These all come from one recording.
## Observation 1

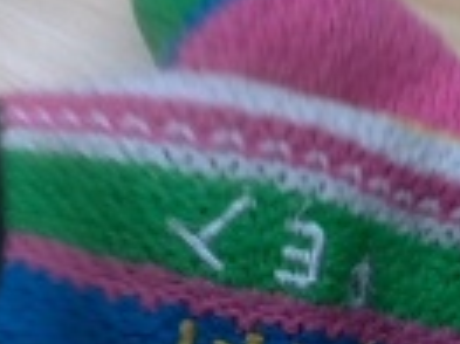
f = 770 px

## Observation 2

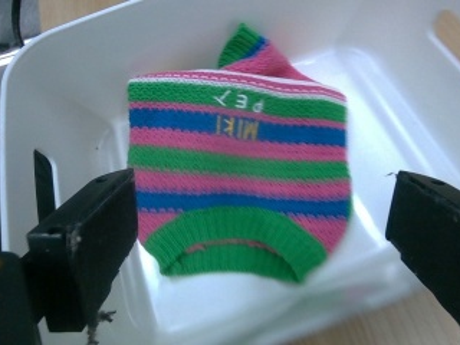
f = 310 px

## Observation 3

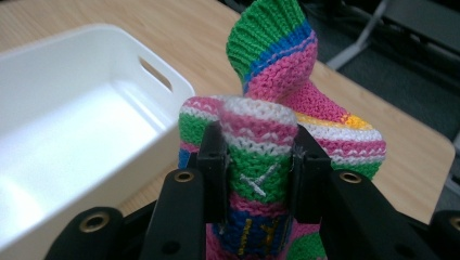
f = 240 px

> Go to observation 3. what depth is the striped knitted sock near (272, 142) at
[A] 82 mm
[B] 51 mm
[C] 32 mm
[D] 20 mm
A
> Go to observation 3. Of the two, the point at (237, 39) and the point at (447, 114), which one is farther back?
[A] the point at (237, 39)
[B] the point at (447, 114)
B
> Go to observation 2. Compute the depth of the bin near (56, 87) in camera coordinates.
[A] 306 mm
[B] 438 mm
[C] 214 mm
C
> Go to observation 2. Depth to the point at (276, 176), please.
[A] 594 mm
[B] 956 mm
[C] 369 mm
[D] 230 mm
D
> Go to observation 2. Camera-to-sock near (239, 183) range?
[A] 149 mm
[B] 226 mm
B
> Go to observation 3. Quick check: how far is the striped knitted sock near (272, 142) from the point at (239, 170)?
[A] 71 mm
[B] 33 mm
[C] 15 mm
C
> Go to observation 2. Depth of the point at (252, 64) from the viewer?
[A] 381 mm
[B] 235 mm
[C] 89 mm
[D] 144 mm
B
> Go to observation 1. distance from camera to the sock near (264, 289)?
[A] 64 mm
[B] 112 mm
B
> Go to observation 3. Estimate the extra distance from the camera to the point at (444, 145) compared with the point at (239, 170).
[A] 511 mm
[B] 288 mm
B
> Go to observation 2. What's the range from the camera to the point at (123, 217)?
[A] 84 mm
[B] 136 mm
A
